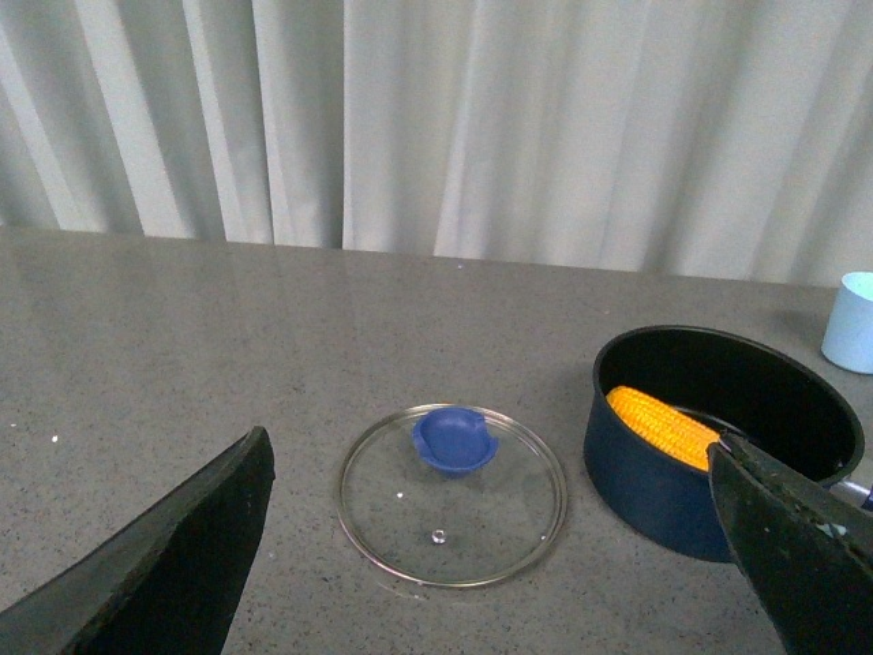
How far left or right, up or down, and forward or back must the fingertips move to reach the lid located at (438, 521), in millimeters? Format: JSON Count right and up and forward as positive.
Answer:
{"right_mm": -6, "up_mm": -231, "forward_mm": 185}
